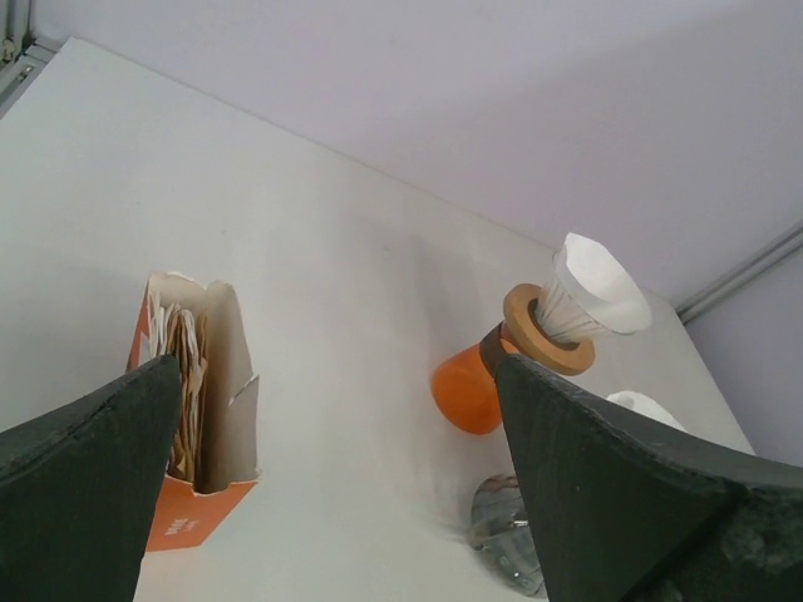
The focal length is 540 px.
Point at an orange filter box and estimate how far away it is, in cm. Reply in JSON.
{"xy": [191, 513], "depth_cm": 30.6}
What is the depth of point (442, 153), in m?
0.794
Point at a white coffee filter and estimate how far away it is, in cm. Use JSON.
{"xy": [590, 301], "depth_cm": 43.8}
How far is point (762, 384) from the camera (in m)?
0.898
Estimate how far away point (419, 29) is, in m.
0.664
